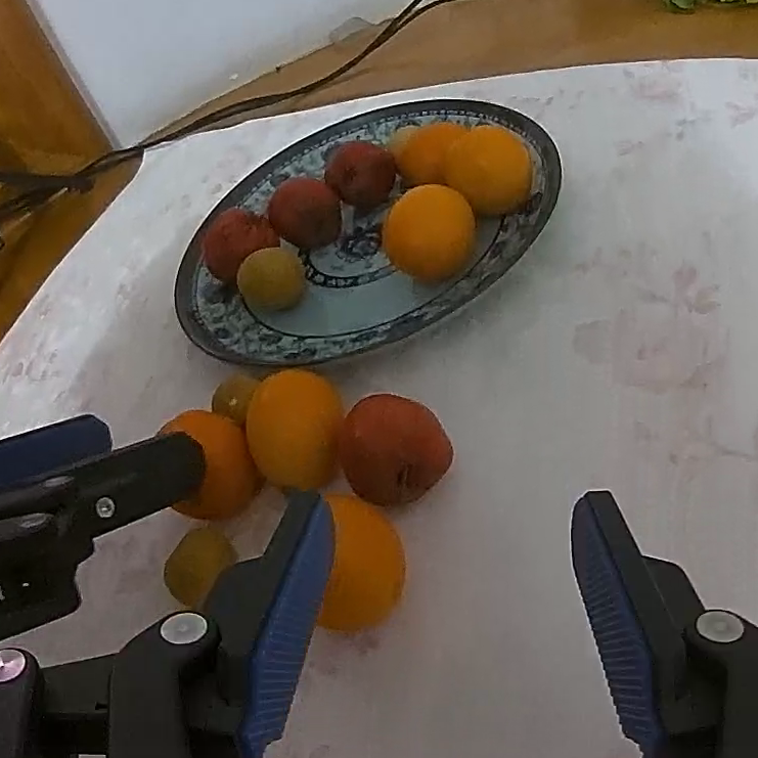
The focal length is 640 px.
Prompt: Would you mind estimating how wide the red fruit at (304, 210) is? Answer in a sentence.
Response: The width of the red fruit at (304, 210) is 32 mm.

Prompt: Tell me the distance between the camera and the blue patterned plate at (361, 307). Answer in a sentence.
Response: The z-distance from the camera to the blue patterned plate at (361, 307) is 240 mm.

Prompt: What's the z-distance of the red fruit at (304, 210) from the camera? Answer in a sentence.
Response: The depth of the red fruit at (304, 210) is 257 mm.

